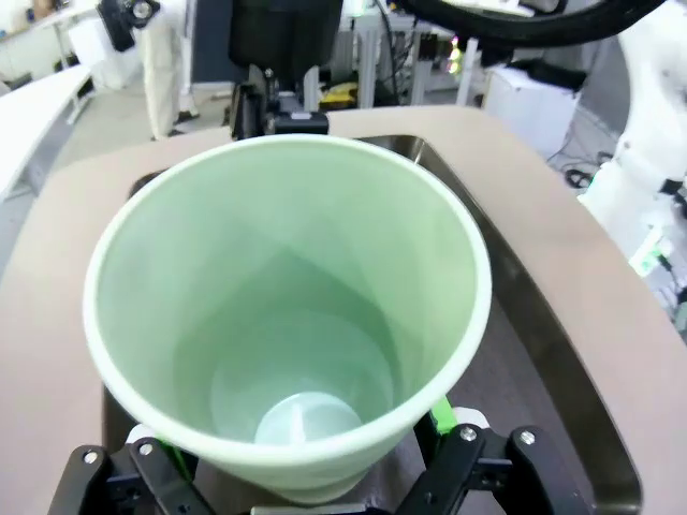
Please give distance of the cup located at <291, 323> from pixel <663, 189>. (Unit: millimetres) Around 522 millimetres.
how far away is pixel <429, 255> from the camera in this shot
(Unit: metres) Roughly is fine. Around 0.11 metres.
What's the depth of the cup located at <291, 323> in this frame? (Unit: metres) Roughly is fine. Around 0.16 metres.
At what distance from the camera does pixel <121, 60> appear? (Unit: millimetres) Around 2586 millimetres.
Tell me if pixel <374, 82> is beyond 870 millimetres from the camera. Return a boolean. True
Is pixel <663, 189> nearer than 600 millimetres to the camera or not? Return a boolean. True
